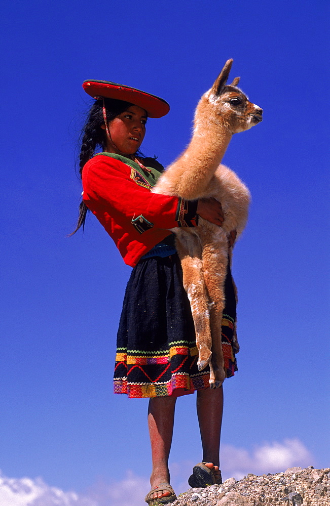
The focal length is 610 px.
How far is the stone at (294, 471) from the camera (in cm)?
441.4
